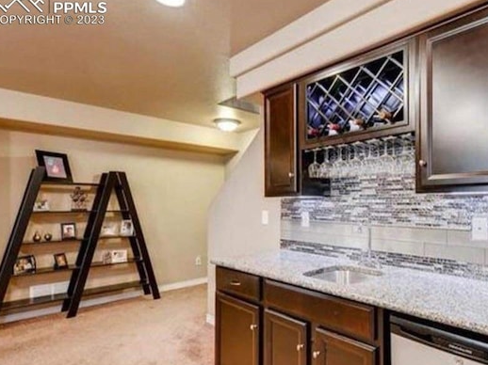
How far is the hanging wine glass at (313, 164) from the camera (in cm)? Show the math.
Endpoints: (313, 150), (312, 177)
True span ≈ 18.5 cm
Span in pixels = √((313 - 312)² + (177 - 150)²) = 27 px
Focal length ≈ 350 px
Depth = focal length · true span / span in pixels = 350 · 18.5 / 27 = 239.8 cm
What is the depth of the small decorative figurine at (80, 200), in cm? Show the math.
Endpoints: (79, 186), (79, 210)
True span ≈ 30.5 cm
Span in pixels = 210 - 186 = 24 px
Depth = focal length · true span / span in pixels = 350 · 30.5 / 24 = 444.8 cm
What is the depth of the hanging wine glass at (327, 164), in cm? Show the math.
Endpoints: (326, 147), (326, 177)
True span ≈ 20.7 cm
Span in pixels = 177 - 147 = 30 px
Depth = focal length · true span / span in pixels = 350 · 20.7 / 30 = 241.5 cm
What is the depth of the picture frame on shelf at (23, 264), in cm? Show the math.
Endpoints: (14, 267), (36, 266)
True span ≈ 24.9 cm
Span in pixels = √((36 - 14)² + (267 - 266)²) = 22 px
Depth = focal length · true span / span in pixels = 350 · 24.9 / 22 = 396.1 cm
